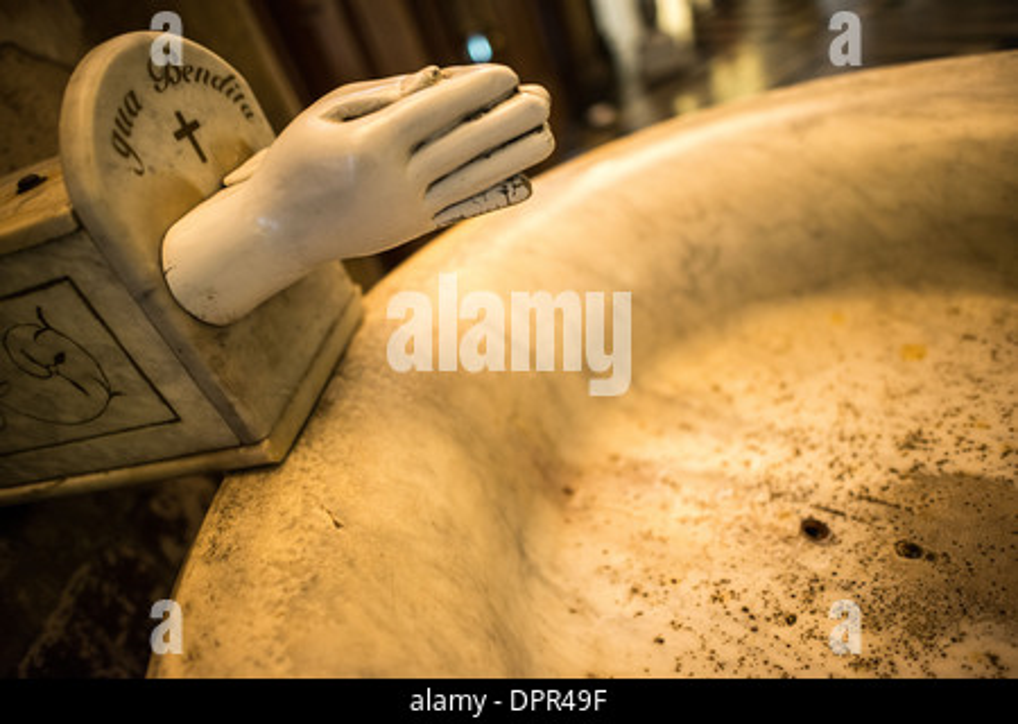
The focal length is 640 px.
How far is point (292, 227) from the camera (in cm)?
32.4
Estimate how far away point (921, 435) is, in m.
0.446
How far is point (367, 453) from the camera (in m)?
0.380
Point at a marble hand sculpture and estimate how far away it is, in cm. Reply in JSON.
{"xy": [358, 184], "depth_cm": 30.5}
